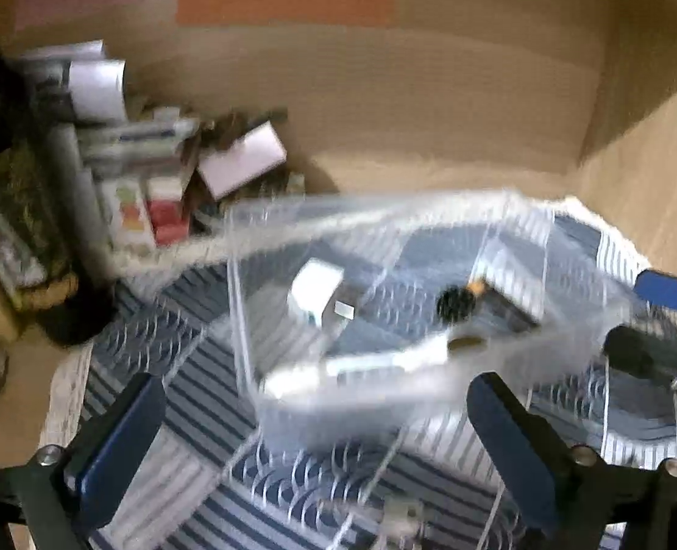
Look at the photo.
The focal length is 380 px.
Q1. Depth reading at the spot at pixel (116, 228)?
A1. Roughly 0.261 metres.

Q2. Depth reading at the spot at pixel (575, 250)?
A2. Roughly 0.248 metres.

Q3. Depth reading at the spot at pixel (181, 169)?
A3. Roughly 0.263 metres.

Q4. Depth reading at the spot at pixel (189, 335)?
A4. Roughly 0.247 metres.

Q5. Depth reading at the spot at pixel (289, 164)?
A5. Roughly 0.384 metres.

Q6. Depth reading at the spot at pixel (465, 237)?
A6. Roughly 0.373 metres.

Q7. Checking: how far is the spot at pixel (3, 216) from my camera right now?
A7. Its depth is about 0.154 metres.

